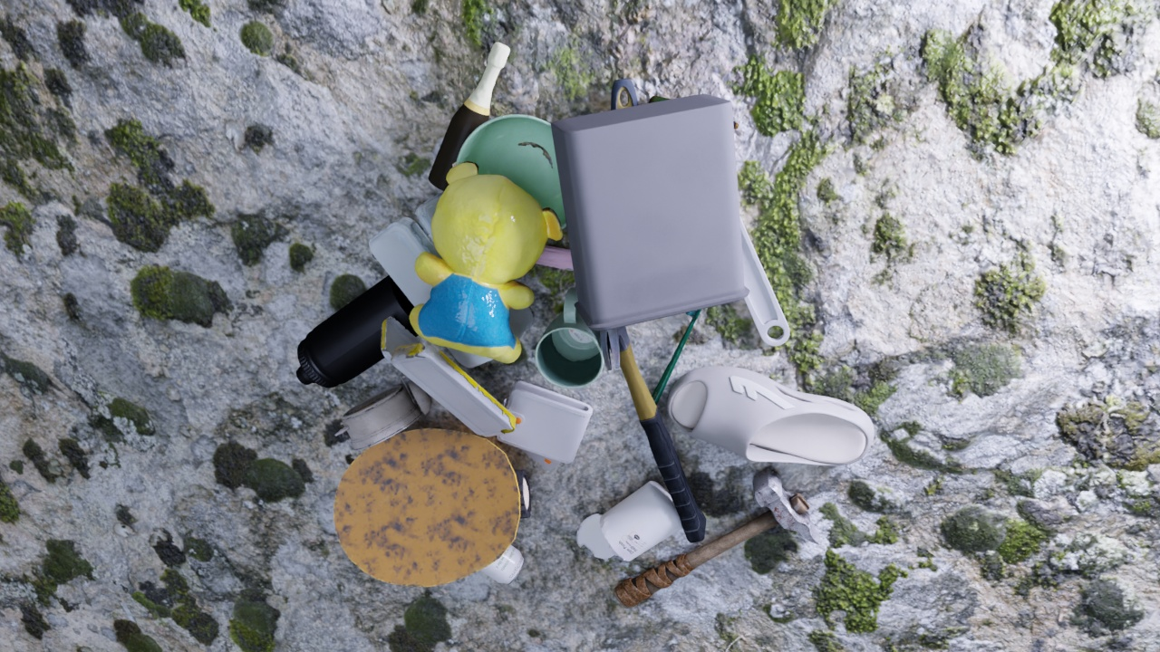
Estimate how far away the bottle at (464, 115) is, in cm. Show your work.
Edges: (509, 48), (433, 185)
Actual size across the line of sight ≈ 18.7 cm
Size in pixels = √((509 - 433)² + (185 - 48)²) = 157 px
Focal length ≈ 830 px
Distance = focal length · actual size / size in pixels = 830 · 18.7 / 157 = 98.9 cm
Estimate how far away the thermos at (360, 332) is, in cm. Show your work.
Edges: (297, 377), (408, 299)
Actual size across the line of sight ≈ 18.0 cm
Size in pixels = √((408 - 297)² + (377 - 299)²) = 136 px
Distance = focal length · actual size / size in pixels = 830 · 18.0 / 136 = 109.9 cm
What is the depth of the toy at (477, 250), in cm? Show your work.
Edges: (508, 177), (448, 348)
Actual size across the line of sight ≈ 20.6 cm
Size in pixels = √((508 - 448)² + (348 - 177)²) = 181 px
Distance = focal length · actual size / size in pixels = 830 · 20.6 / 181 = 94.5 cm
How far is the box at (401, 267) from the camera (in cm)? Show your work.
Edges: (383, 228), (489, 361)
Actual size across the line of sight ≈ 21.6 cm
Size in pixels = √((489 - 383)² + (361 - 228)²) = 170 px
Distance = focal length · actual size / size in pixels = 830 · 21.6 / 170 = 105.5 cm
